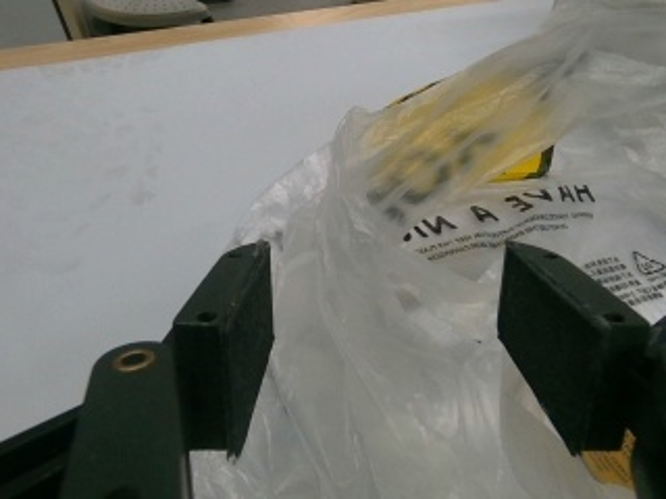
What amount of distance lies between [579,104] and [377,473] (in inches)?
6.38

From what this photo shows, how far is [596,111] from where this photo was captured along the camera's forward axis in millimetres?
182

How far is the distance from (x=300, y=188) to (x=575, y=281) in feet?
0.529

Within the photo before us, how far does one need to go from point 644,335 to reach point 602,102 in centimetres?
14.6

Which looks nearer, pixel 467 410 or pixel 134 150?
pixel 467 410

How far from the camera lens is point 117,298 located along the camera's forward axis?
0.206 metres

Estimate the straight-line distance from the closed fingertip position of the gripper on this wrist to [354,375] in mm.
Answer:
76

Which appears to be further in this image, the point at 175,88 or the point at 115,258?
the point at 175,88

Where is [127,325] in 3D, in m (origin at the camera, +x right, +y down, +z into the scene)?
(-0.089, 0.033, 0.197)

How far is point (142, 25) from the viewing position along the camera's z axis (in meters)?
1.644

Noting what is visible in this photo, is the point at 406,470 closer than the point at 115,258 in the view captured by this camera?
Yes

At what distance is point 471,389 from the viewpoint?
17.4 cm

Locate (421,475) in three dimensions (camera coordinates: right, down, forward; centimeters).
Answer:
(3.0, 7.6, 15.2)

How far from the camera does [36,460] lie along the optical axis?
61 mm

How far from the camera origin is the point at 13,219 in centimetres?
23.7

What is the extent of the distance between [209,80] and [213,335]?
0.316 meters

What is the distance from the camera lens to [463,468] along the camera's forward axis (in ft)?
0.513

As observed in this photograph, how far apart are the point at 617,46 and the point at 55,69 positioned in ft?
1.206

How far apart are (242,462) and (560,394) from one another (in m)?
0.118

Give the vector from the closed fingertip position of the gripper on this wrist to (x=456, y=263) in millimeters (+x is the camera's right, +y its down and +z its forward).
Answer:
(50, -1, 111)

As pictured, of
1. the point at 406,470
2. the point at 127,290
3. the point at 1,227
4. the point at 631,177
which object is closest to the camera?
the point at 406,470

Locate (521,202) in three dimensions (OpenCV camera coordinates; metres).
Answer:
(0.107, -0.027, 0.254)

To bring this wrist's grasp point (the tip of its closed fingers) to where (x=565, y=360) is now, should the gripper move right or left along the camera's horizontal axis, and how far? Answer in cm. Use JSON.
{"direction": "right", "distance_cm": 2.9}

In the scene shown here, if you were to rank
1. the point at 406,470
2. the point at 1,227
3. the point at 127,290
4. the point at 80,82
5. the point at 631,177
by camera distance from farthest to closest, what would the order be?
the point at 80,82
the point at 631,177
the point at 1,227
the point at 127,290
the point at 406,470

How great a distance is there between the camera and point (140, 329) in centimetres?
19.6

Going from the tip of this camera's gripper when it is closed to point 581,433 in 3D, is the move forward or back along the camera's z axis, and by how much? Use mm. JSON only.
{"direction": "back", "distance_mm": 39}

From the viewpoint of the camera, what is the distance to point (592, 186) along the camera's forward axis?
262 millimetres
